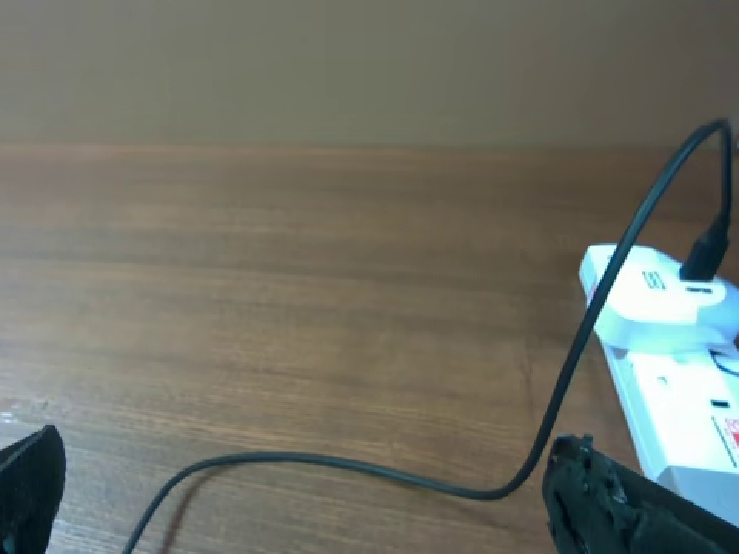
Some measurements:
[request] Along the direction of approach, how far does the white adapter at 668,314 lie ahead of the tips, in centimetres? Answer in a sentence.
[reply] Depth-wise, along the approach, the white adapter at 668,314 lies in front of the fingers by 15 cm.
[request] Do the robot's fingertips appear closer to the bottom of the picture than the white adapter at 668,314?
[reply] Yes.
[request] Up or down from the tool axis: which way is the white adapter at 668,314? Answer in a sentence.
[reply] To aim directly at the white adapter at 668,314, the end effector must shift, in its own frame, down.
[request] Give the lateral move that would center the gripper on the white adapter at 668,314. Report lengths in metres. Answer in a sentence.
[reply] Laterally, the white adapter at 668,314 lies away from the gripper tips by 0.19 m to the right.
